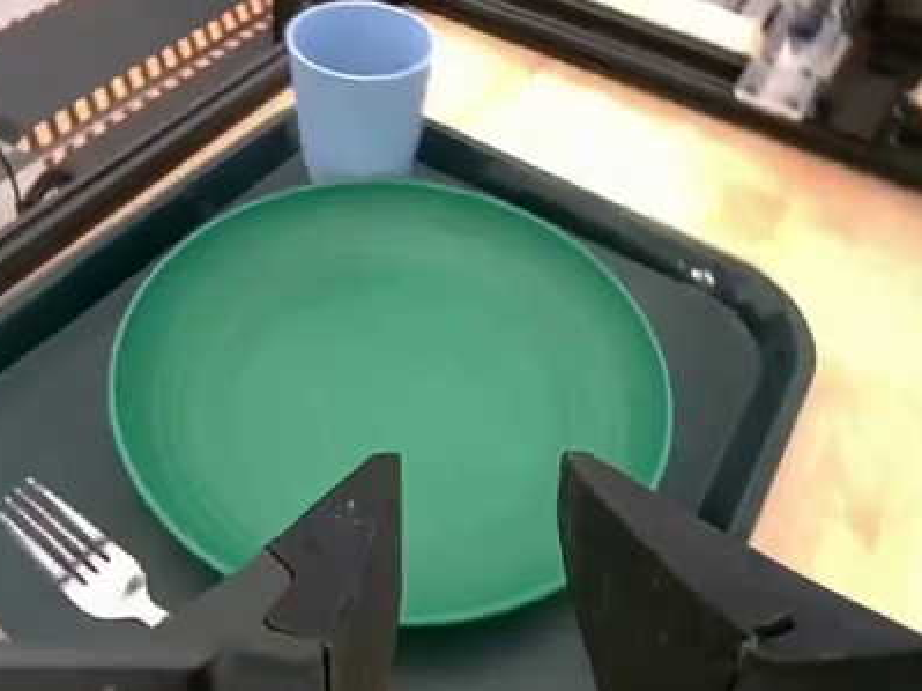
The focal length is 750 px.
| pre-approach end effector alignment for the fork | 14.4 centimeters to the left / 12.9 centimeters down |
| finger alignment to the cup | 4.3 centimeters to the left / 8.3 centimeters up |
| forward reach from the gripper tips to the fork | 16.5 centimeters |
| jaw tips to the cup forward along the gripper's axis | 36.0 centimeters |
